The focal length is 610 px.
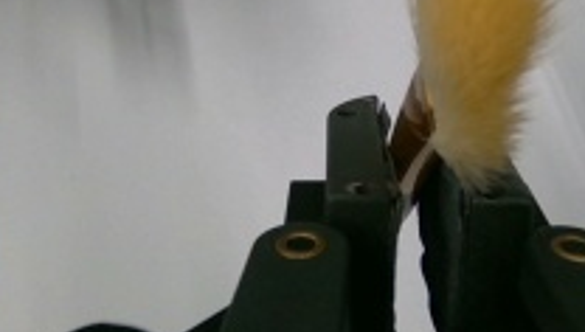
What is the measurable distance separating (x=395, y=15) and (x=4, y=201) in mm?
210

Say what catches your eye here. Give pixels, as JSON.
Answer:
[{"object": "dark handle", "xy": [409, 133]}]

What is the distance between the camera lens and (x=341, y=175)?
0.083 meters

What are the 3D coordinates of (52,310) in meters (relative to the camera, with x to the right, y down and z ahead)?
(-0.104, 0.062, 0.284)

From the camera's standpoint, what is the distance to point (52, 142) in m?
0.313

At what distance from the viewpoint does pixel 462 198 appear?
0.250ft

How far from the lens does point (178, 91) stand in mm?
308

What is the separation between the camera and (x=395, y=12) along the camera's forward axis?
0.982ft

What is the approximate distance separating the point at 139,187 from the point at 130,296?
0.050 meters

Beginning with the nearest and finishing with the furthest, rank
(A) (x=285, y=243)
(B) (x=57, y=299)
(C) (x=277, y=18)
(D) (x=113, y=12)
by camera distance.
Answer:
(A) (x=285, y=243), (B) (x=57, y=299), (C) (x=277, y=18), (D) (x=113, y=12)

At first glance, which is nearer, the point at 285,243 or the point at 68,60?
the point at 285,243

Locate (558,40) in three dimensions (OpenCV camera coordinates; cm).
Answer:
(12.7, -5.9, 27.8)

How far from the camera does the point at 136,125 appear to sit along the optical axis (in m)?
0.307

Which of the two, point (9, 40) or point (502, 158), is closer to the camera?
point (502, 158)

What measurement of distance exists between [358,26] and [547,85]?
0.312 ft

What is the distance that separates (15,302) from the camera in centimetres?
28.9

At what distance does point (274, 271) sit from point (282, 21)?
256 millimetres

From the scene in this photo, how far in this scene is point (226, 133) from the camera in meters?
0.296
